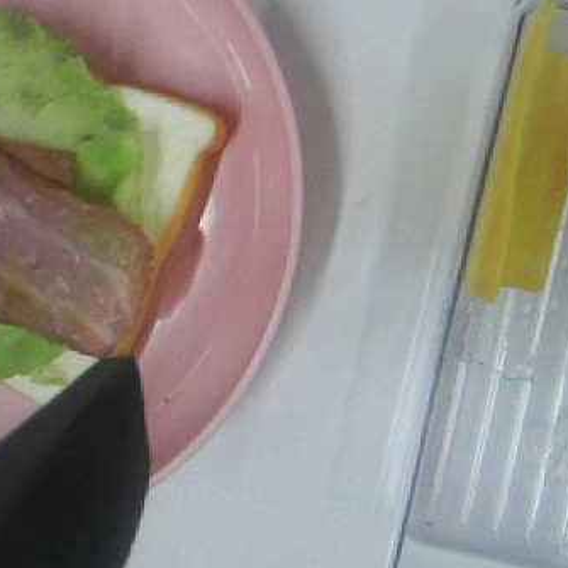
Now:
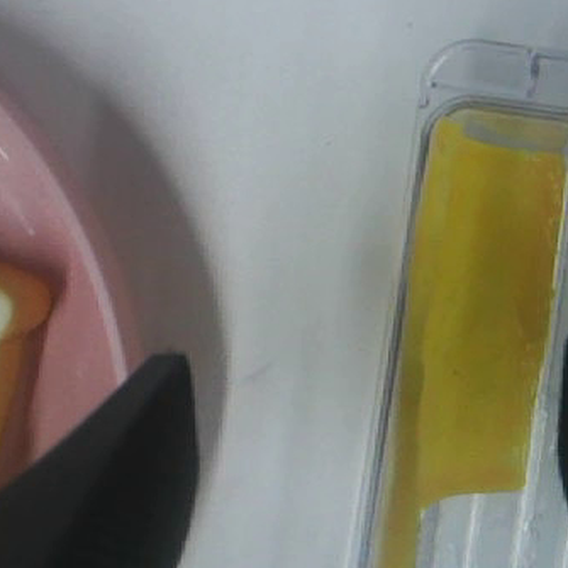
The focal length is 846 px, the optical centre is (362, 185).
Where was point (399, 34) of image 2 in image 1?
out of view
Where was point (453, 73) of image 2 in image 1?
out of view
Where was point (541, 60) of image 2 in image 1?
out of view
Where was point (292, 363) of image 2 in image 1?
[389, 195]
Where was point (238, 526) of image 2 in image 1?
[341, 307]
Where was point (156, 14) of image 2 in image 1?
out of view
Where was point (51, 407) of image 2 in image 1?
[220, 209]
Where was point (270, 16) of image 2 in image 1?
out of view
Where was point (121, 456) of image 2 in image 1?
on the gripper
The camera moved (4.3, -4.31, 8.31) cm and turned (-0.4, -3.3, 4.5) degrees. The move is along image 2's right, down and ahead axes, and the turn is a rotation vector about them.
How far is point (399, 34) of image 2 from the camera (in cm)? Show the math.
In image 1: out of view, so can't triangulate
Depth by eye ≈ 20.3 cm
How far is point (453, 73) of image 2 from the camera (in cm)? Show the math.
In image 1: out of view, so can't triangulate
Depth by eye ≈ 16.0 cm
